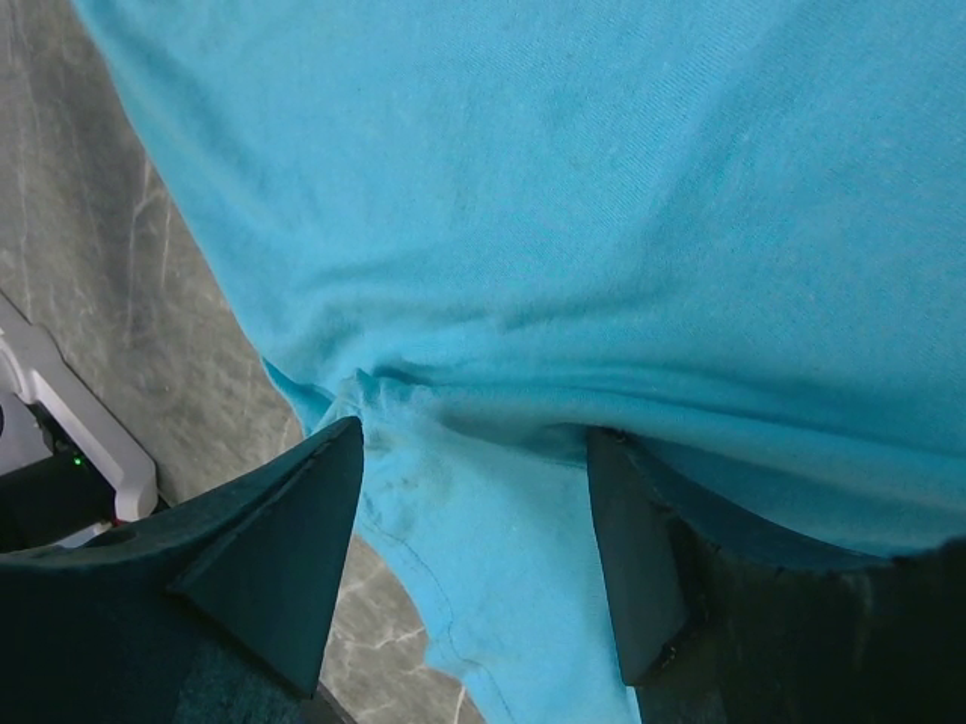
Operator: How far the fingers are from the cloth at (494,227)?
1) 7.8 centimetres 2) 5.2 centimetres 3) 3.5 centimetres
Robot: 2) 5.2 centimetres
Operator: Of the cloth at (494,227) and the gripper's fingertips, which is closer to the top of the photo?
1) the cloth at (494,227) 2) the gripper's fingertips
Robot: 1) the cloth at (494,227)
